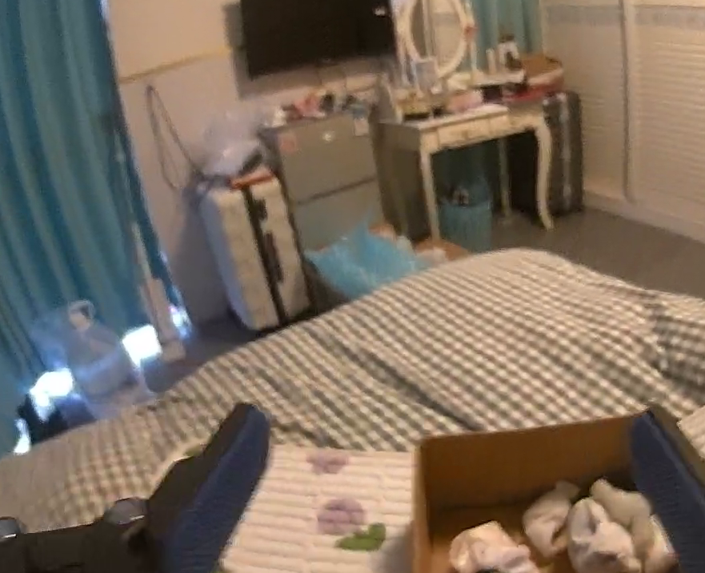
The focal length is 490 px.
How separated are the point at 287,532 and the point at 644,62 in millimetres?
2456

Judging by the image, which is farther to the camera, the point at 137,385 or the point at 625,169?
the point at 625,169

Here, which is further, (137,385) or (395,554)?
(137,385)

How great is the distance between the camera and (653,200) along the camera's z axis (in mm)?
2182

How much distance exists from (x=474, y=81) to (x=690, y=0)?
1.132 meters

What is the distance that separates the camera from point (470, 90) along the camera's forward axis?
2.135 m

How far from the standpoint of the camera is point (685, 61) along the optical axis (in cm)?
170.1

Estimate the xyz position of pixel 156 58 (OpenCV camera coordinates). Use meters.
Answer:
(-0.848, -0.914, 1.778)

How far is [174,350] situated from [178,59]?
1.201 metres

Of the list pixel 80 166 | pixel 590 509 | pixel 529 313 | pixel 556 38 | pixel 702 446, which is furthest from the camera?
pixel 556 38

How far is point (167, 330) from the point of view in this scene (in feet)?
6.631

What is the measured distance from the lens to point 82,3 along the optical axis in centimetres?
157.8

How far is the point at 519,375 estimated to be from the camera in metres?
0.575

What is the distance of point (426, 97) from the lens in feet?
6.897

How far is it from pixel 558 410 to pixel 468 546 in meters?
0.229

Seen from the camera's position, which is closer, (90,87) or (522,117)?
(90,87)

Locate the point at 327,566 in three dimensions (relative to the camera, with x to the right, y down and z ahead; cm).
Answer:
(-3.3, 25.4, 40.1)

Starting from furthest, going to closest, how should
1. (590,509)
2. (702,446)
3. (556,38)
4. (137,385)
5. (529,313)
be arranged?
(556,38) → (137,385) → (529,313) → (702,446) → (590,509)

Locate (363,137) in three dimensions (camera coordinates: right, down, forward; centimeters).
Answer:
(3.3, -60.3, 194.6)

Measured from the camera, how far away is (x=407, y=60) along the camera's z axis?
216.8 cm

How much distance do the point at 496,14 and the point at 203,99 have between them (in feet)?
5.160

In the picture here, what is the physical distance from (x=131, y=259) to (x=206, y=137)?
61.3 centimetres

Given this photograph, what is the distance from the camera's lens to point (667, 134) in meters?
1.952
